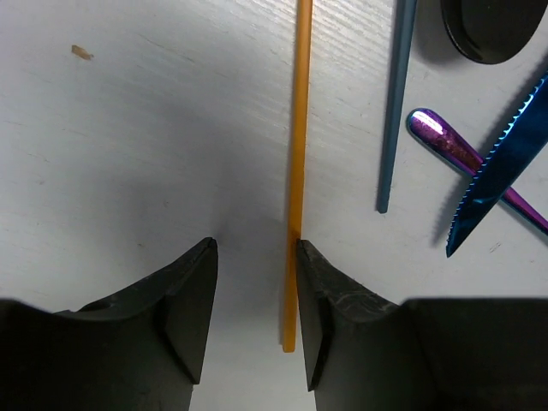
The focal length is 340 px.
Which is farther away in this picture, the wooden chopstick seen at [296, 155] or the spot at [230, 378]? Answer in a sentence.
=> Between the wooden chopstick seen at [296, 155] and the spot at [230, 378], the more distant from the lens is the spot at [230, 378].
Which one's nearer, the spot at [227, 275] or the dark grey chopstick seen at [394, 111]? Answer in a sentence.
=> Of the dark grey chopstick seen at [394, 111] and the spot at [227, 275], the one nearer the lens is the dark grey chopstick seen at [394, 111].
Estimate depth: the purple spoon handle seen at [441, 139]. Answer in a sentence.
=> The range from the camera to the purple spoon handle seen at [441, 139] is 134 millimeters.
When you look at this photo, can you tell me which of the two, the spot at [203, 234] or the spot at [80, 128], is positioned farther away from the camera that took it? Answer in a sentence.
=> Depth comparison of the spot at [203, 234] and the spot at [80, 128]: the farther is the spot at [203, 234].
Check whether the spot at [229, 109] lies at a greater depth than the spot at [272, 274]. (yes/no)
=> no
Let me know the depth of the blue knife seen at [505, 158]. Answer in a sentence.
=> Seen from the camera, the blue knife seen at [505, 158] lies at a depth of 136 millimeters.
